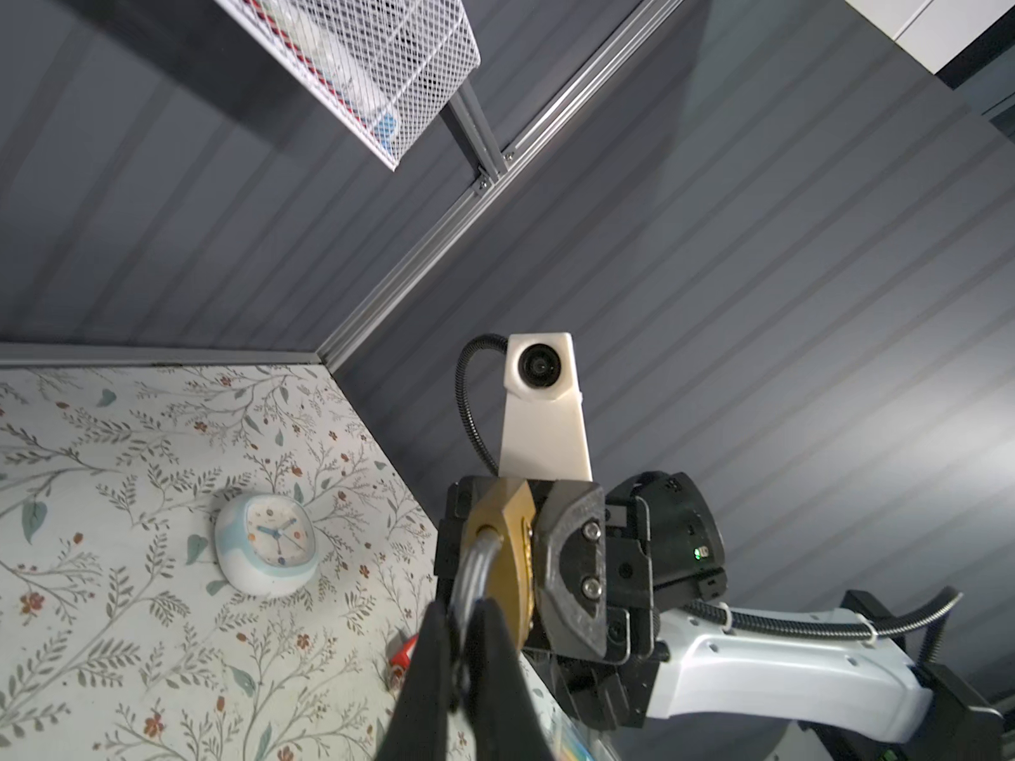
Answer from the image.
Before I do anything, I need to know how wide the small clock located at (266, 552) is. Answer in centimetres. No need to be exact.
10
Which is the more distant of the steel shackle located at (472, 569) and the small clock located at (266, 552)?
small clock
